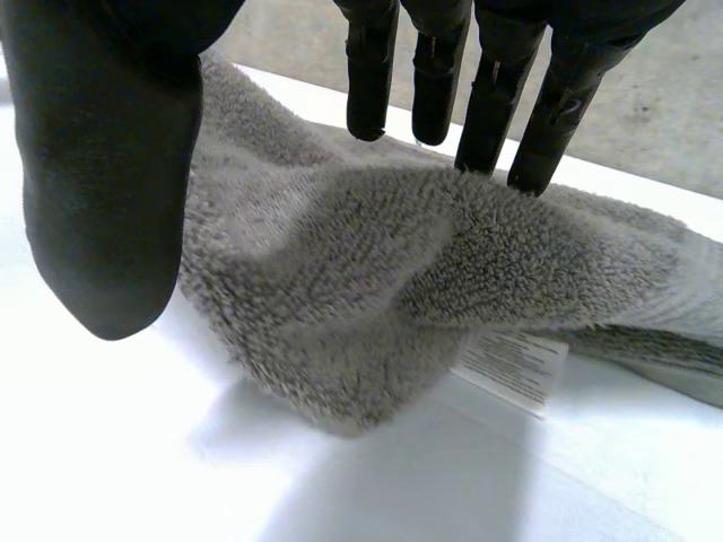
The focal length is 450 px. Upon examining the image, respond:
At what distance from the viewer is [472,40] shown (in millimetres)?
617

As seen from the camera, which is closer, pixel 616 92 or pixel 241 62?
pixel 616 92

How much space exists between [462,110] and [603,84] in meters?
0.19

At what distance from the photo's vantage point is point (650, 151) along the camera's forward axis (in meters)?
0.55

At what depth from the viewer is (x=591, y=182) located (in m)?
0.53

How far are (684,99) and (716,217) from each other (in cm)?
14.6

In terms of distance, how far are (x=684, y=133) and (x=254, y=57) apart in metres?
0.70

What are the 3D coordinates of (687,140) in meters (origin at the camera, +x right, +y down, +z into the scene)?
(0.397, -0.153, 0.530)

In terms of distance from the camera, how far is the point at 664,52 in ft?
1.68

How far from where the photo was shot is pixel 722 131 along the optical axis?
511mm

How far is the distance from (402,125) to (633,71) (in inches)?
11.39

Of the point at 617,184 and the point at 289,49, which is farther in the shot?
the point at 289,49

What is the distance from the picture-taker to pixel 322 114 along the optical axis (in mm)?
678

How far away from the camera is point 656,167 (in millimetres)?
556

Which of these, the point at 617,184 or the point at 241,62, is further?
the point at 241,62

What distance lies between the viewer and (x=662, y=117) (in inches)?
21.07

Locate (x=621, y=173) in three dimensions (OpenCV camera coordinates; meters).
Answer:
(0.341, -0.121, 0.569)
